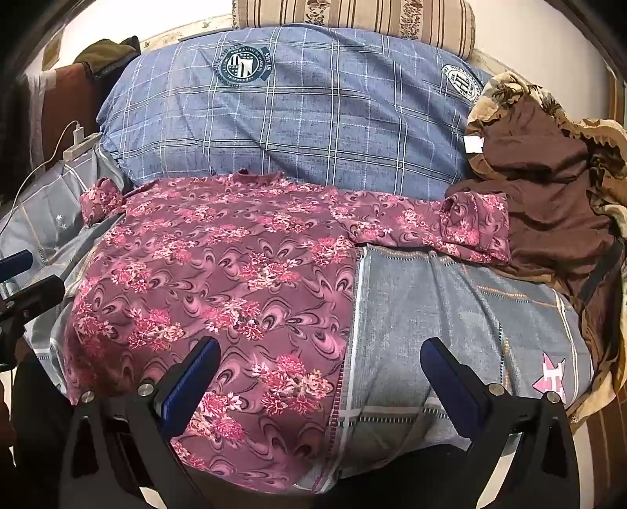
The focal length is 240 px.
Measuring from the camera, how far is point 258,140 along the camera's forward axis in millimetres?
482

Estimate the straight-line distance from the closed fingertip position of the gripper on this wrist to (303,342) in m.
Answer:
0.09

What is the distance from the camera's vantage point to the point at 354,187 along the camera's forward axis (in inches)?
20.23

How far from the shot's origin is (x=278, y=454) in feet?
0.51

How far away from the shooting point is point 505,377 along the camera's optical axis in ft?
0.62

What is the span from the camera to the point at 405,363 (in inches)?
8.07

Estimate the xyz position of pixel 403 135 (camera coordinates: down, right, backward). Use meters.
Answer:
(-0.298, 0.195, -0.461)

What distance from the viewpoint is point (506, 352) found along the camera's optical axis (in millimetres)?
201

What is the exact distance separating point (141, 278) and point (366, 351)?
253mm

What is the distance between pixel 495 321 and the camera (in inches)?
8.77

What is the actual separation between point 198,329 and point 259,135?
0.46m

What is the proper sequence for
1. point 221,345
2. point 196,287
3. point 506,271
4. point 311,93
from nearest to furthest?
point 221,345
point 196,287
point 506,271
point 311,93

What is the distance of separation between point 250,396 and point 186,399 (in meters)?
0.12

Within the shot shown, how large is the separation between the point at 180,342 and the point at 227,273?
10.1 centimetres

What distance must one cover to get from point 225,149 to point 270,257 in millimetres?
371

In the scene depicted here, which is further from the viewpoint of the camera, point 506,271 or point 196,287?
point 506,271

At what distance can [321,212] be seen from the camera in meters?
0.38

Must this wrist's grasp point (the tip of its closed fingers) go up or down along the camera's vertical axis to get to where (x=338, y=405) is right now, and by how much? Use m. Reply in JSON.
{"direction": "down", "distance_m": 0.080}

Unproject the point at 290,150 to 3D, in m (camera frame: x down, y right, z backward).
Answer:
(-0.263, -0.060, -0.492)

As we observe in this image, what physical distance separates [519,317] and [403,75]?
0.54 meters

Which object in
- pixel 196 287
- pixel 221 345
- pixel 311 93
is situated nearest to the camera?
pixel 221 345

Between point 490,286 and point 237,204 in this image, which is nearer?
point 490,286

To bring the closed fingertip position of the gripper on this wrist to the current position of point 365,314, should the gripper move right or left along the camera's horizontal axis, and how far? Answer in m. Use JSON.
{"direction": "right", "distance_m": 0.047}

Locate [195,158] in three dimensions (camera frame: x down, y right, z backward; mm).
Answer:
(-270, -303, -499)

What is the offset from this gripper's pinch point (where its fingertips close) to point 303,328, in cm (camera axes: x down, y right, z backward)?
(2.0, -1.4, -9.0)

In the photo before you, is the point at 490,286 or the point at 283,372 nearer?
the point at 283,372

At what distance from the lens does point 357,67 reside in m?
0.42
